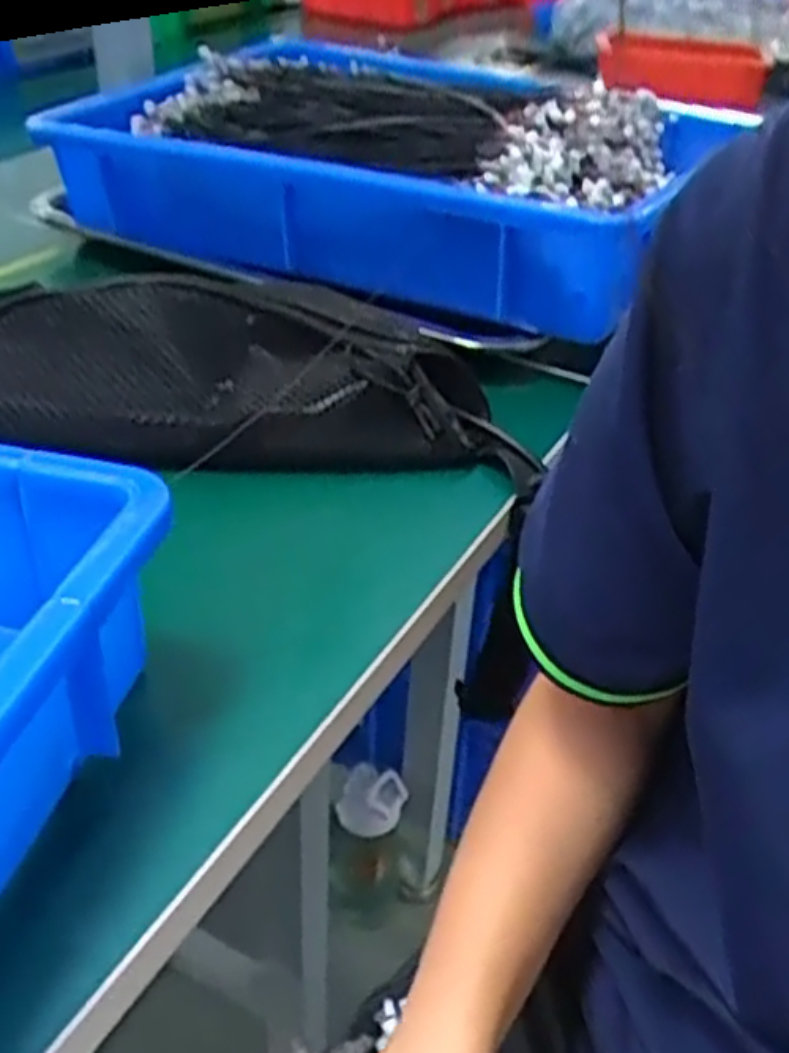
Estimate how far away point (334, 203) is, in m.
0.616
